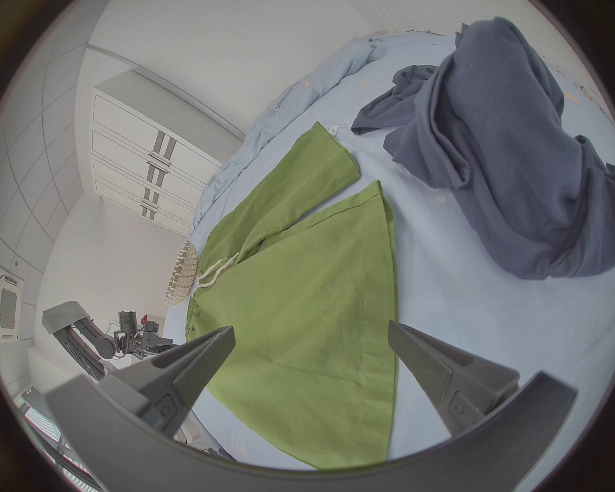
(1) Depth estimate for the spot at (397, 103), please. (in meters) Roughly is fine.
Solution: 0.18 m.
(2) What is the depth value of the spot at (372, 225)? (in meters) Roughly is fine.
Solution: 0.13 m.
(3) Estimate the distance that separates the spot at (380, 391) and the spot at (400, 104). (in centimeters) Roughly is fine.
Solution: 33 cm.
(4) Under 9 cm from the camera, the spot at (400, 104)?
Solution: Nope.
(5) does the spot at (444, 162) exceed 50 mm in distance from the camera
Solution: Yep.
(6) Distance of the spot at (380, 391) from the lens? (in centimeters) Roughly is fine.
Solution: 9 cm.
